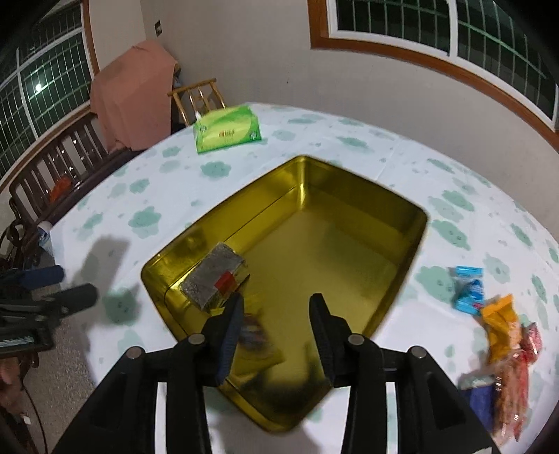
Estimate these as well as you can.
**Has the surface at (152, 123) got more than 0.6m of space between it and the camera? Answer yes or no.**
Yes.

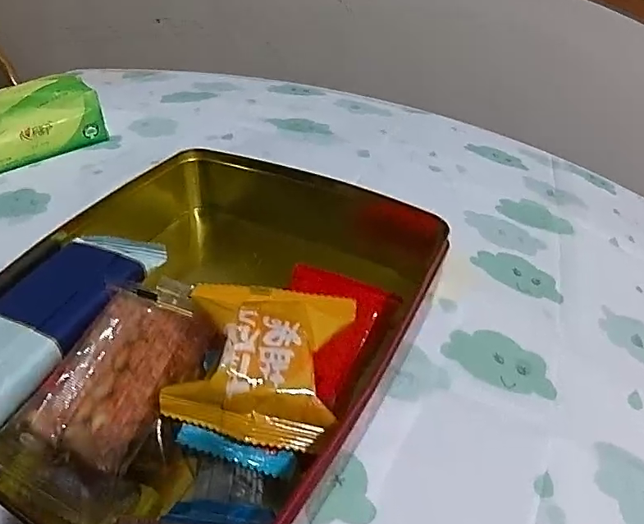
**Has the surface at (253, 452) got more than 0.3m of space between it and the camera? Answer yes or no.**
No.

